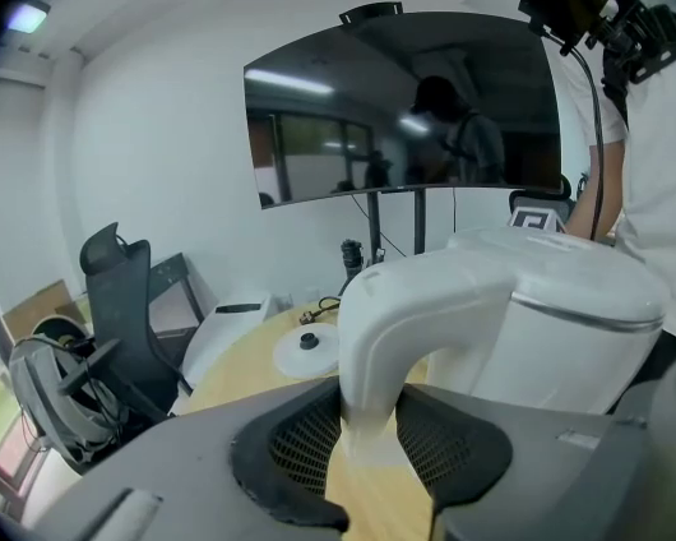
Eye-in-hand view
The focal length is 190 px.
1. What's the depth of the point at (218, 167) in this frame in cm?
92.4 cm
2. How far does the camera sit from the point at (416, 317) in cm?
7.8 cm
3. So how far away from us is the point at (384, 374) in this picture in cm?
8.3 cm
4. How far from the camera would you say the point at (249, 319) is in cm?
90.0 cm
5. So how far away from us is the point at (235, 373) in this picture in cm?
31.7 cm
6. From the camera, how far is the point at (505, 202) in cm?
105.0 cm
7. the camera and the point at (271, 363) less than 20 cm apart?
no
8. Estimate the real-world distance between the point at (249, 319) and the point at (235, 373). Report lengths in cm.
63.4 cm
